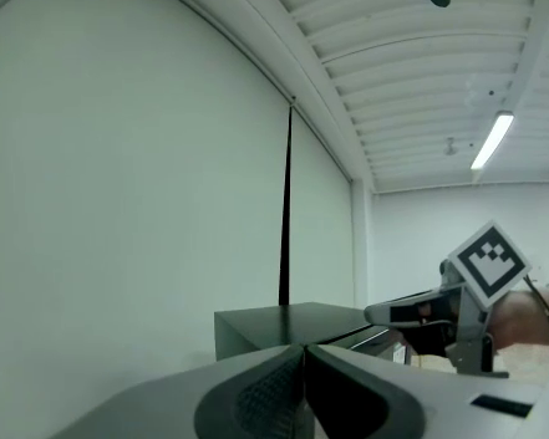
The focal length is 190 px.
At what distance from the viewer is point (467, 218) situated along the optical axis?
8.109 ft

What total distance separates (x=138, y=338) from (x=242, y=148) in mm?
989

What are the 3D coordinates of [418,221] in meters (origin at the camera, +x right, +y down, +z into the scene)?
(2.775, -0.044, 3.027)

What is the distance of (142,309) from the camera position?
20.88 inches

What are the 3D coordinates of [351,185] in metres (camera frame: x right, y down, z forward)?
(1.233, -0.576, 2.907)

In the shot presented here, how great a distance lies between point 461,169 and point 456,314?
4.124 metres

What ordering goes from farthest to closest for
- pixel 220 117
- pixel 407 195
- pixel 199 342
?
1. pixel 407 195
2. pixel 220 117
3. pixel 199 342

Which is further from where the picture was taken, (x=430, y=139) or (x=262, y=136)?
(x=430, y=139)

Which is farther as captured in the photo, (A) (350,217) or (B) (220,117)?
(A) (350,217)

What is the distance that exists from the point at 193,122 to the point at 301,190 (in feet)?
3.104

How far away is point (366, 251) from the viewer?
8.295ft

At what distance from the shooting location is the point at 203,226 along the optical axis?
2.604ft

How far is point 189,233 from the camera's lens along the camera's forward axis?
2.414 feet

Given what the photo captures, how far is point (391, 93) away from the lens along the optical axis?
1621mm

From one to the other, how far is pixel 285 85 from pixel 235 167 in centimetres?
99.3

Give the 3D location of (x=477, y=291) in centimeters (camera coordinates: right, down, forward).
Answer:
(19.4, 6.2, 10.9)

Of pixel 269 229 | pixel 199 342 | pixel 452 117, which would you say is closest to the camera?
pixel 199 342

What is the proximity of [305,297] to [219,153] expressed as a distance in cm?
112.3

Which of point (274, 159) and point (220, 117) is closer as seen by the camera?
point (220, 117)

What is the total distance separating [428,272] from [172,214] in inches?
153.11

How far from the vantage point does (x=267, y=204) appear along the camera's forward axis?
1.167 metres

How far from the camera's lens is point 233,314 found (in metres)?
0.490

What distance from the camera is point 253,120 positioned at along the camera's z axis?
1.157 meters
